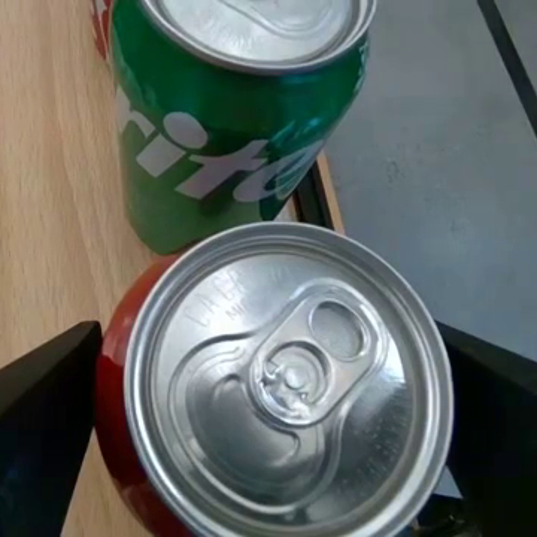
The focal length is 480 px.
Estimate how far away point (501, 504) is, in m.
0.08
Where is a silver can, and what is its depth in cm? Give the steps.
Position in the image: (290, 400)
Edge pixels: (126, 378), (449, 378)
Span in the image = 449 - 126 = 323 px
Real span ≈ 5.3 cm
Depth = focal length · real span / span in the image = 480 · 5.3 / 323 = 7.9 cm
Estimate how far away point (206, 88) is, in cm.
10.8
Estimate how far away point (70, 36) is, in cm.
24.8
